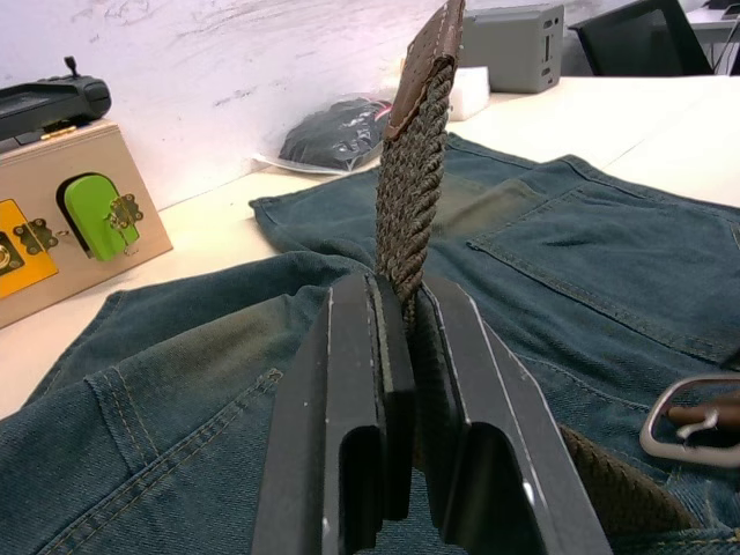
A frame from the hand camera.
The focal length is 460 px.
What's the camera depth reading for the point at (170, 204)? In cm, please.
60.0 centimetres
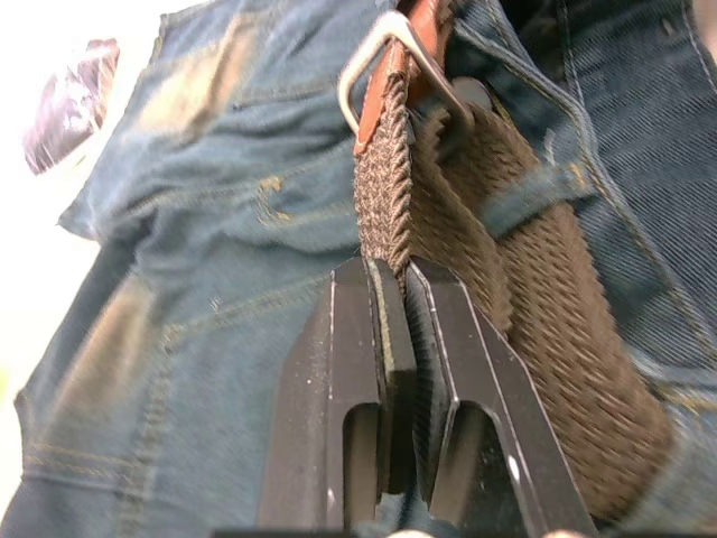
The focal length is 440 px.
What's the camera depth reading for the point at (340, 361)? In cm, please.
6.3 centimetres
